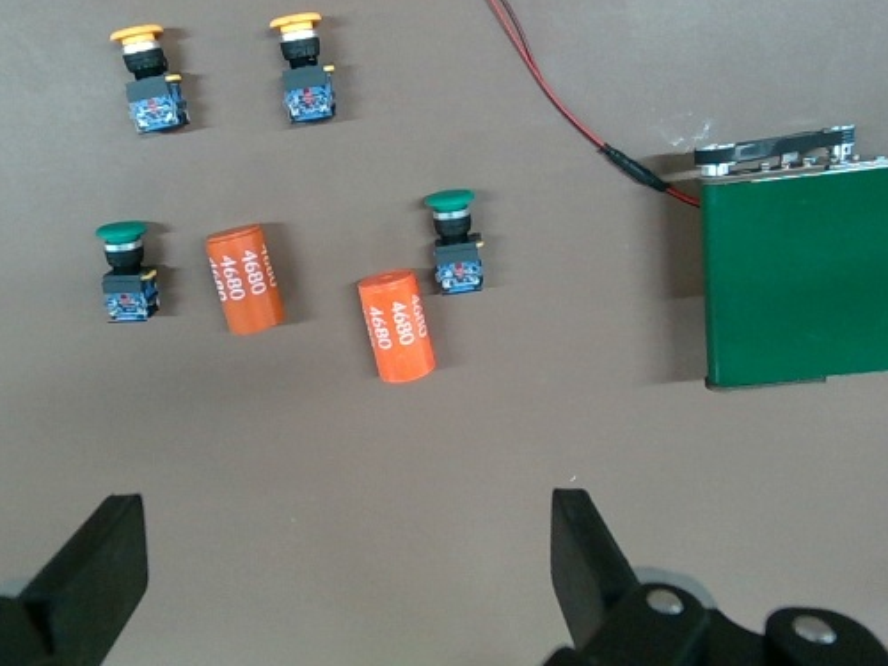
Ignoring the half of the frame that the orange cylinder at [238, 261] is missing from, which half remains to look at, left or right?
Left.
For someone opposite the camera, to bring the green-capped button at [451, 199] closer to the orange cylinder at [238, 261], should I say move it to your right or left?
Right.
